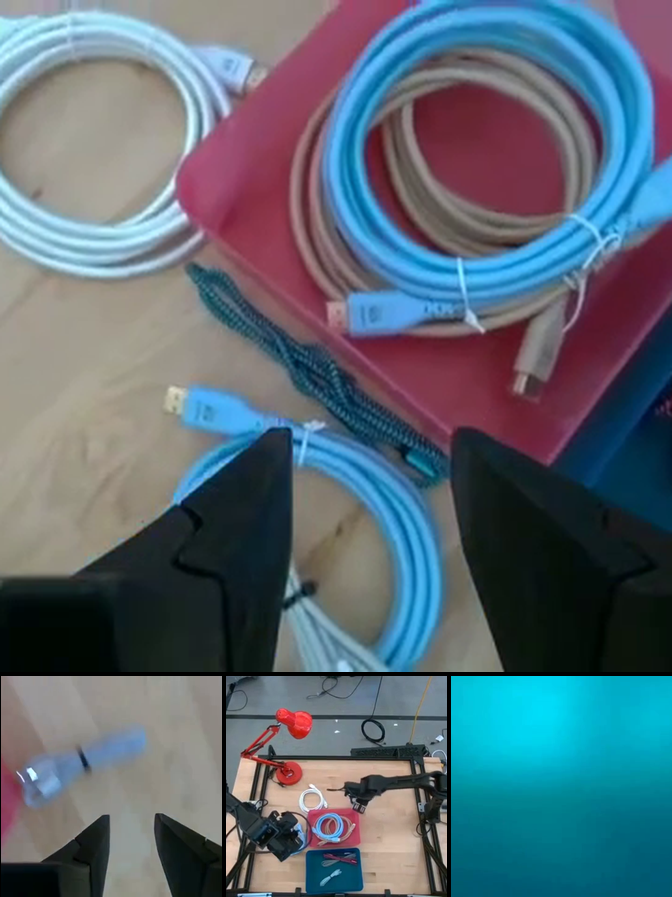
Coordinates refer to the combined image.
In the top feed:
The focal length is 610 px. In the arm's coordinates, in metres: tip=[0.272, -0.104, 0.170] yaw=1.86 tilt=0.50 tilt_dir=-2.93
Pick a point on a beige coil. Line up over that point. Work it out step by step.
Beige coil: pixel (460, 236)
Where the gripper would land: (320, 441)
Gap right in the image ≈ 0.070 m
Gap up in the image ≈ 0.100 m
Image right, in the arm's axes = (cos(yaw), sin(yaw)) = (cos(1.86), sin(1.86)) = (-0.285, 0.958)
Image up, in the arm's axes = (-sin(yaw), cos(yaw)) = (-0.958, -0.285)
Move = gap right × image right + gap up × image up = 0.070 × (-0.285, 0.958) + 0.100 × (-0.958, -0.285) = (-0.116, 0.039) m
Goal = tip + move = (0.272, -0.104) + (-0.116, 0.039) = (0.156, -0.065) m
Distance to move = √((-0.116)² + 0.039²) = 0.122 m
Lined up already (within 0.02 m)? 0.122 ≥ 0.02, so no
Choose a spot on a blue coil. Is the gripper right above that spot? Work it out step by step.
Blue coil: pixel (495, 130)
Where the gripper would land: (320, 441)
Gap right in the image ≈ 0.094 m
Gap up in the image ≈ 0.163 m
Image right, in the arm's axes = (cos(yaw), sin(yaw)) = (cos(1.86), sin(1.86)) = (-0.285, 0.958)
Image up, in the arm's axes = (-sin(yaw), cos(yaw)) = (-0.958, -0.285)
Move = gap right × image right + gap up × image up = 0.094 × (-0.285, 0.958) + 0.163 × (-0.958, -0.285) = (-0.183, 0.044) m
Goal = tip + move = (0.272, -0.104) + (-0.183, 0.044) = (0.089, -0.060) m
Distance to move = √((-0.183)² + 0.044²) = 0.188 m
Lined up (within 0.02 m)? 0.188 ≥ 0.02, so no
